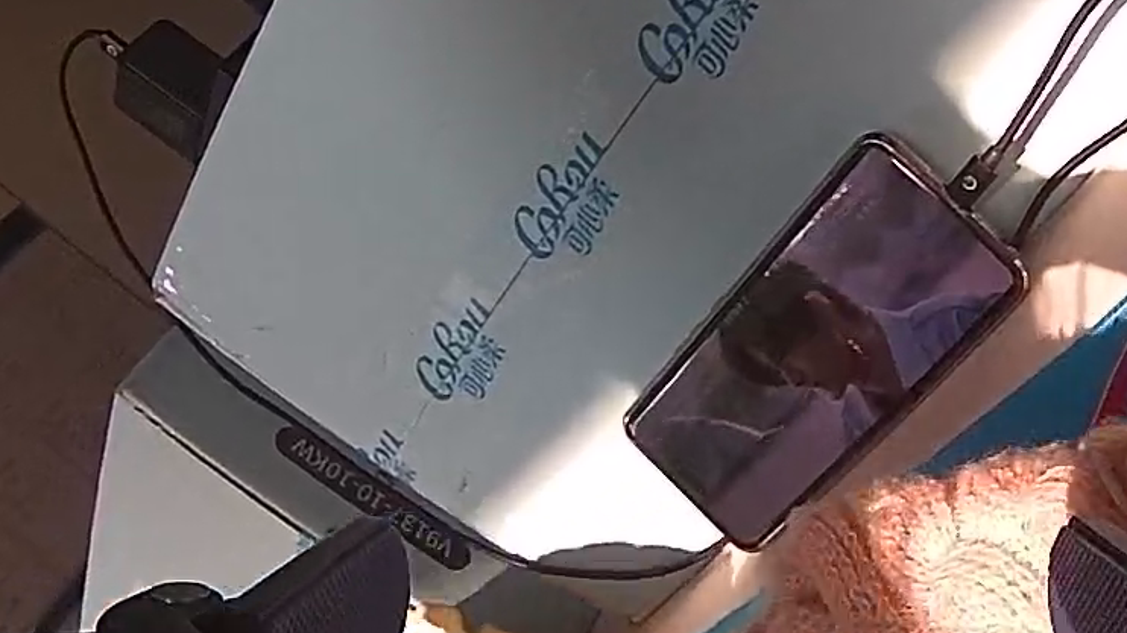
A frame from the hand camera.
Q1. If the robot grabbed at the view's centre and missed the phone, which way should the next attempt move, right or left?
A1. right

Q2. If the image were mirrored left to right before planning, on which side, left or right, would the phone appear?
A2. left

